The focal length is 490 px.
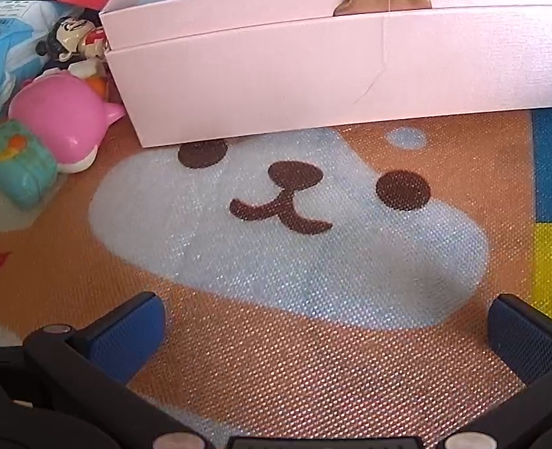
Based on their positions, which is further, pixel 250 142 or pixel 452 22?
pixel 250 142

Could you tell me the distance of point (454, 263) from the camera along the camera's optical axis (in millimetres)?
166

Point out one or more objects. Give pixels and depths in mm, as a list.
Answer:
- open pink box (351, 60): 186 mm

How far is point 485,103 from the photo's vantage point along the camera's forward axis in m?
0.20

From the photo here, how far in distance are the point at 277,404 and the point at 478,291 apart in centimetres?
7.6

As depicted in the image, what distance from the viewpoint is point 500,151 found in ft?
0.65

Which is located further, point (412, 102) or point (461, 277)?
point (412, 102)

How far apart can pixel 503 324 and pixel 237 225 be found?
10.4cm

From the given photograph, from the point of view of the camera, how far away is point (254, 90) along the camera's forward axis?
0.20 m

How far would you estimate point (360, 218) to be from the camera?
0.18 m

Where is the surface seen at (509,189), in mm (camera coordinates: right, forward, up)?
(93, 183, 13)

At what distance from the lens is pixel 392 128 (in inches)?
8.54

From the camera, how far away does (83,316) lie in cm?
16.3

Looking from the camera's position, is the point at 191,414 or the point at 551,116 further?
the point at 551,116

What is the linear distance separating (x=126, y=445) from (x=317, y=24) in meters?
0.16

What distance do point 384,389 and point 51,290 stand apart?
12.2 cm

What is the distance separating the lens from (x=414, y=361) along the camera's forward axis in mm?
144

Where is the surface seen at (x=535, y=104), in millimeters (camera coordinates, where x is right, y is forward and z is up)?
(115, 194, 52)
